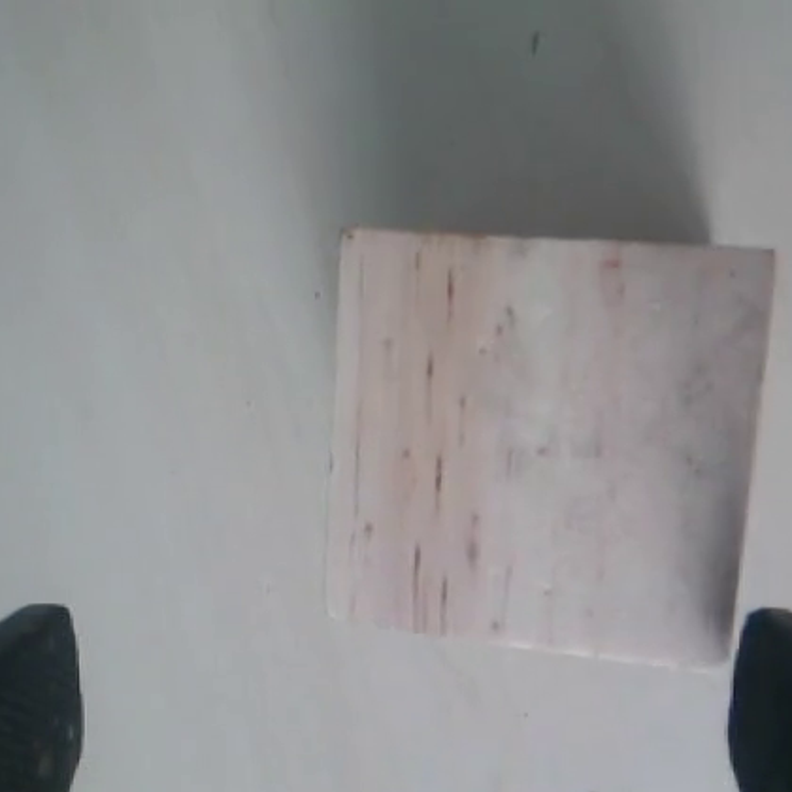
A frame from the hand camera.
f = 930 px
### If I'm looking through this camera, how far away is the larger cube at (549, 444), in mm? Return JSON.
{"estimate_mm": 132}

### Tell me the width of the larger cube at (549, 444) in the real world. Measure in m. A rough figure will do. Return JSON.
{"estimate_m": 0.06}

